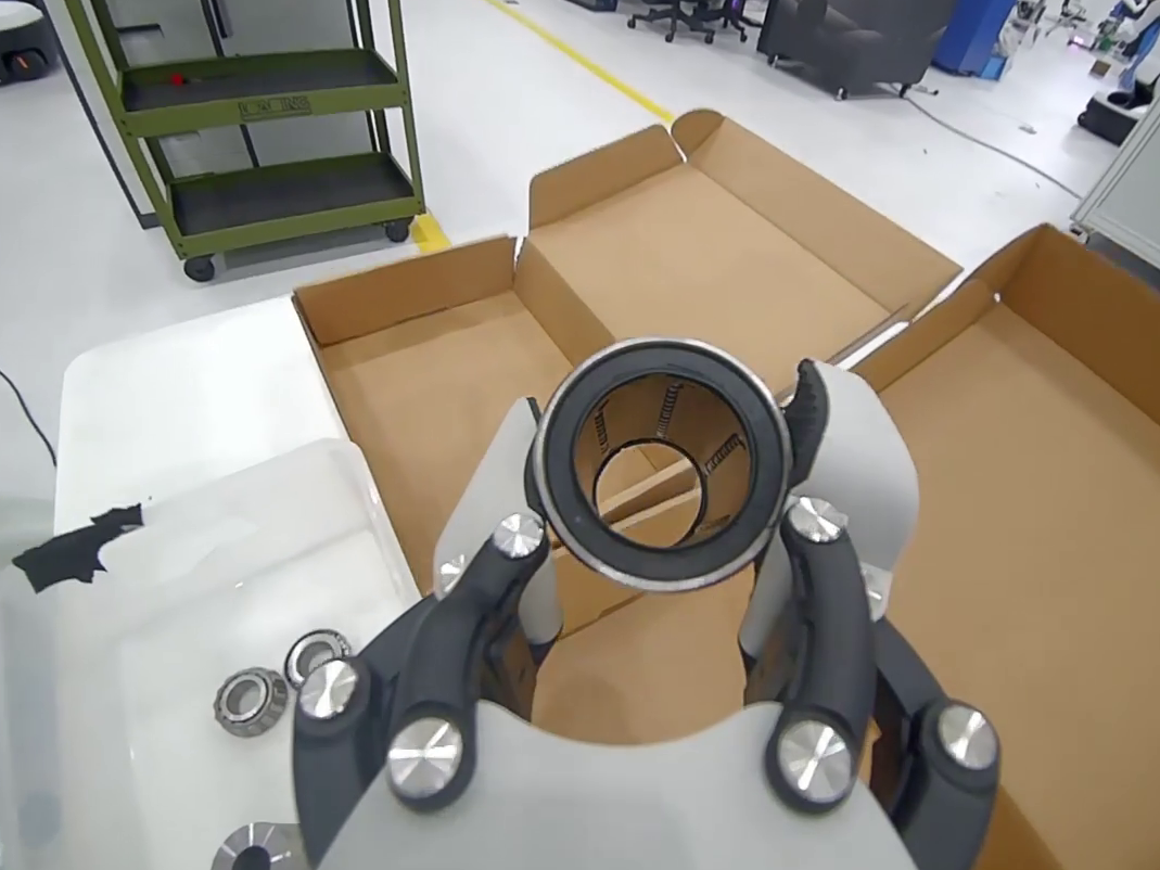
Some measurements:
> Once the photo is flipped top to bottom, which side of the frame holds the green cart, right or left? Return JSON.
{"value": "left"}
> For a narrow frame that holds only half the photo, right or left, which half should go in so the green cart is excluded? Return JSON.
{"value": "right"}
